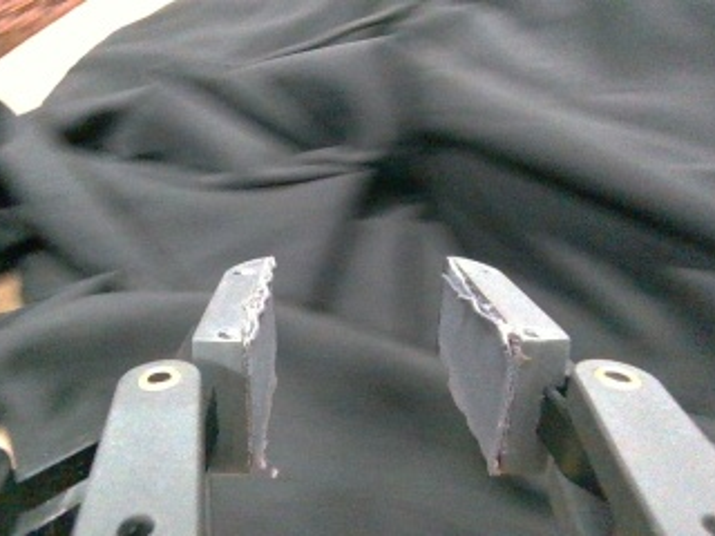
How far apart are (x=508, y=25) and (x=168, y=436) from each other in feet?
0.98

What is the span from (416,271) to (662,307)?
0.297ft

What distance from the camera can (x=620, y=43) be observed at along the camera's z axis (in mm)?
265

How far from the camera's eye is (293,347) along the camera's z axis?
0.600 ft

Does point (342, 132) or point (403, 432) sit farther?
point (342, 132)

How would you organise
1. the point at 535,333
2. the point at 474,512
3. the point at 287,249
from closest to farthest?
1. the point at 535,333
2. the point at 474,512
3. the point at 287,249

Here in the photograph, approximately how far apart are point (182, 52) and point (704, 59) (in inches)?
11.42

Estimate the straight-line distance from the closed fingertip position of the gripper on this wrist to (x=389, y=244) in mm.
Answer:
109

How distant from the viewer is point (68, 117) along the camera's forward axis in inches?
10.60

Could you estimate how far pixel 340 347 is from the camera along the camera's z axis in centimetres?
18.0

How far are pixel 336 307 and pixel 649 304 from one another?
11.7cm

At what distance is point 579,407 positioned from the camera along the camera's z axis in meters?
0.06

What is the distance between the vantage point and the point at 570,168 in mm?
206

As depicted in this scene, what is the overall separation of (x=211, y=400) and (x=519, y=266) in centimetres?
16.6

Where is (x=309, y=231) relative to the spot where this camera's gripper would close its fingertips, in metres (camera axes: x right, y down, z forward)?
(-0.022, -0.023, 0.107)

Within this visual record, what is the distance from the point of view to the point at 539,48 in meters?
0.27

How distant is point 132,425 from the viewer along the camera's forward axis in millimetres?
59

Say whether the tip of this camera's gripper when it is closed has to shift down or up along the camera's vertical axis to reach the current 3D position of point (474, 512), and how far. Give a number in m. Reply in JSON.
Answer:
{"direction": "down", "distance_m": 0.069}

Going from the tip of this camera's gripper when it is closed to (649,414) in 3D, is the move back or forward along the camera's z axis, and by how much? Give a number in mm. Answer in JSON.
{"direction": "back", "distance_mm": 52}

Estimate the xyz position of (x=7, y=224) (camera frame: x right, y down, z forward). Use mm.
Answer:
(-179, -22, 234)

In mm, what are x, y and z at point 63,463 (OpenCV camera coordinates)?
(-38, 25, 59)

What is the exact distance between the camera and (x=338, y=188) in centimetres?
22.9

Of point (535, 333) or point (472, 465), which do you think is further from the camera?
point (472, 465)

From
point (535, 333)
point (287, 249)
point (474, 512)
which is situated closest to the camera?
point (535, 333)

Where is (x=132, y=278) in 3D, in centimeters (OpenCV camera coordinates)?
(-10.0, 0.4, 20.8)

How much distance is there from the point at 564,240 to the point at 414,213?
0.210ft
